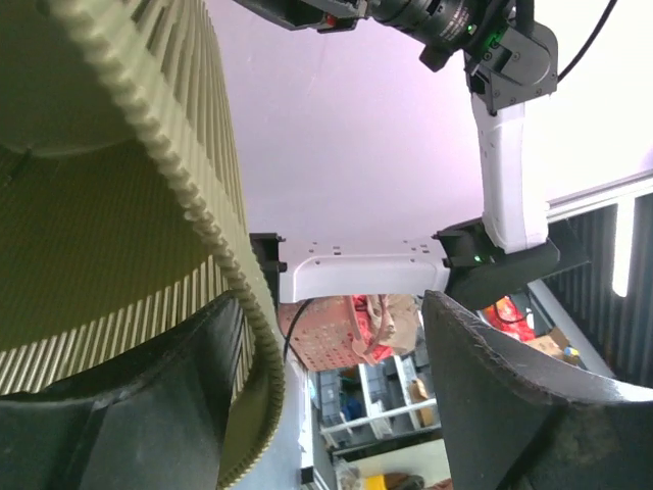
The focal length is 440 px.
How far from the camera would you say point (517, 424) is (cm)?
~7.1 centimeters

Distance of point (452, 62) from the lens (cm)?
~69.5 centimeters

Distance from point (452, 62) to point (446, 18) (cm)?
~40.4 centimeters

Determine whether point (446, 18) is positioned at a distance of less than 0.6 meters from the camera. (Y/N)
Y

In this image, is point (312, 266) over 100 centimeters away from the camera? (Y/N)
N

